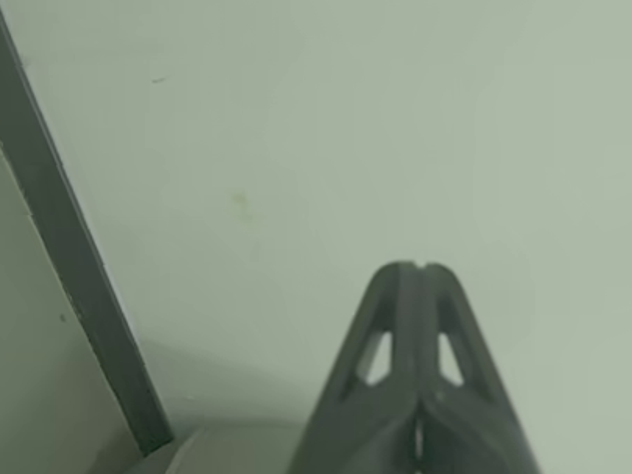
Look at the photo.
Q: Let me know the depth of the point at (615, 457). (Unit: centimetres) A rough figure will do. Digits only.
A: 69
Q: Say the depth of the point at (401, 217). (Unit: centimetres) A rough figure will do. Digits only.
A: 65
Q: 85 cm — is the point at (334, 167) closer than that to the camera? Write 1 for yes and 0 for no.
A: 1
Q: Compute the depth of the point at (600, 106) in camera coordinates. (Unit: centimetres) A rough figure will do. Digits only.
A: 57
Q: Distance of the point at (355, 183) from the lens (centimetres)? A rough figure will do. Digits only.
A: 65
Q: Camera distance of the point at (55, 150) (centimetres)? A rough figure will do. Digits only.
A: 69
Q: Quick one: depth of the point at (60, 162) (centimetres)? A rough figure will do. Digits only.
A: 70
